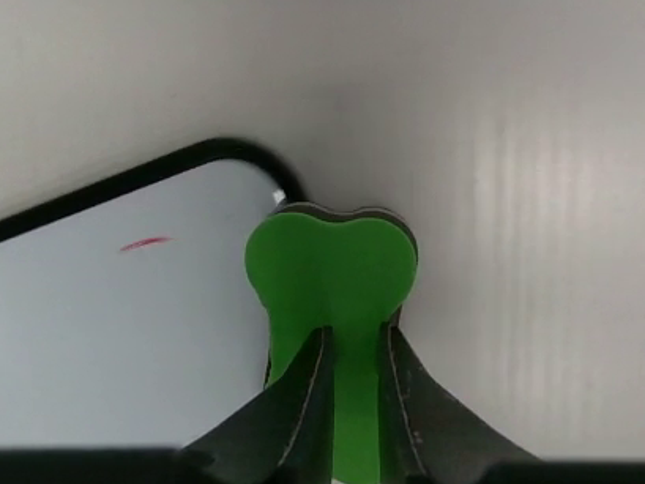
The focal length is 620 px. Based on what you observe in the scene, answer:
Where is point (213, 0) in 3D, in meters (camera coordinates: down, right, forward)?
(-0.059, -0.026, 0.155)

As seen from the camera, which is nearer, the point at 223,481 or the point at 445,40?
the point at 223,481

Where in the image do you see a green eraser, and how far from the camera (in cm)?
(333, 279), 14.3 cm

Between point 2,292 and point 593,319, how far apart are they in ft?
0.543

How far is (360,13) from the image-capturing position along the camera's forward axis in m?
0.151

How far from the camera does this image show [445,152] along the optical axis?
156 mm

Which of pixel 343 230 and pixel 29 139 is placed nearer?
pixel 343 230

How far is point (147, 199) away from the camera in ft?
0.551

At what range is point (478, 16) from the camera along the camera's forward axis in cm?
14.8

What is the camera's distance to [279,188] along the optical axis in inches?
6.40

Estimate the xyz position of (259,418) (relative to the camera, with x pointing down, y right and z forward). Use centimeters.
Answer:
(2.6, -0.9, 8.9)

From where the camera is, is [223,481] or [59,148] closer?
[223,481]

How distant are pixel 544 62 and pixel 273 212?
75mm

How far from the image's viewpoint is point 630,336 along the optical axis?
161mm

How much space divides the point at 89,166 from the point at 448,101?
96 mm

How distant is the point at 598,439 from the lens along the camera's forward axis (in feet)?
0.555

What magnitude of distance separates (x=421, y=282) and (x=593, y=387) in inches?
2.26

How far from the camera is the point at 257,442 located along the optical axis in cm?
8.0
